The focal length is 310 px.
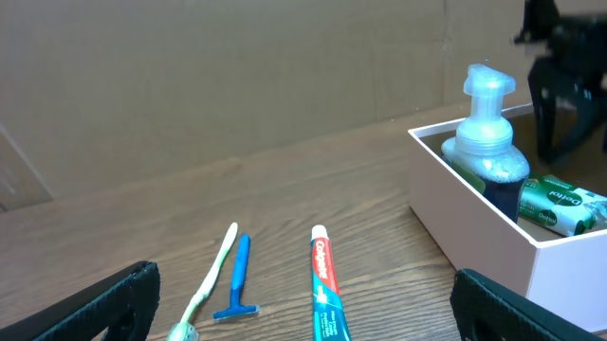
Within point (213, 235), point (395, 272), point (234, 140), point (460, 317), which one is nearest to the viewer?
point (460, 317)

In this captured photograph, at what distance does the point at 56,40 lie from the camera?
473 millimetres

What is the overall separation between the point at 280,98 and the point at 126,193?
0.335 meters

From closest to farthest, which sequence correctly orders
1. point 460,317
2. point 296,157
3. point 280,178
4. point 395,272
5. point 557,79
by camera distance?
point 460,317
point 557,79
point 395,272
point 280,178
point 296,157

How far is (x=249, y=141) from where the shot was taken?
606 millimetres

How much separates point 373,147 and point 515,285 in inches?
14.15

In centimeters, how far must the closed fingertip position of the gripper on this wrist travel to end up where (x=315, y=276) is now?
21.0

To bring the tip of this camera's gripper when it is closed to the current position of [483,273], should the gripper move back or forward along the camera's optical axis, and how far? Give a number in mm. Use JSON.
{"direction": "forward", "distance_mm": 145}

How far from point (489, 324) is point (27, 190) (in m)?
0.764

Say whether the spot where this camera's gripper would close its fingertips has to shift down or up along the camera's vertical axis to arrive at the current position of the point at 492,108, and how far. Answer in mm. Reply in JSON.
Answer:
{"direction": "up", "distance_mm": 84}

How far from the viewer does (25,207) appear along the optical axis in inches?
23.48

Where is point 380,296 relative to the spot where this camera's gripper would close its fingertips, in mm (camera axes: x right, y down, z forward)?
(71, 81, 186)

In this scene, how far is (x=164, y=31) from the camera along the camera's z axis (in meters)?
0.491

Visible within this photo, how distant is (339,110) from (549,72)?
1.292ft

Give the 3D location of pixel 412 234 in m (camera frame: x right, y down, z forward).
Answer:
(0.119, 0.070, 0.341)

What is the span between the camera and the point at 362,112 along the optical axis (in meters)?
0.615

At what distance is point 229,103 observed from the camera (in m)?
0.564

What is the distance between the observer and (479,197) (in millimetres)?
219

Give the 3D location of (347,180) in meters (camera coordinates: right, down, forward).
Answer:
(0.065, 0.013, 0.464)

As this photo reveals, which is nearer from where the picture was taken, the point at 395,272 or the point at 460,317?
the point at 460,317

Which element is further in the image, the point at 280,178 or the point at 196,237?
the point at 280,178

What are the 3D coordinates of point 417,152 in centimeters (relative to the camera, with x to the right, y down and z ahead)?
(11.5, -1.9, 31.3)

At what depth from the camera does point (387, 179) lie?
0.443m

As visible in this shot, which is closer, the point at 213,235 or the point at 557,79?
the point at 557,79

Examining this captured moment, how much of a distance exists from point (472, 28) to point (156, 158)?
0.649 meters

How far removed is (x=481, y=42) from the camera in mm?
586

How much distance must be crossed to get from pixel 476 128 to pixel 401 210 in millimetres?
153
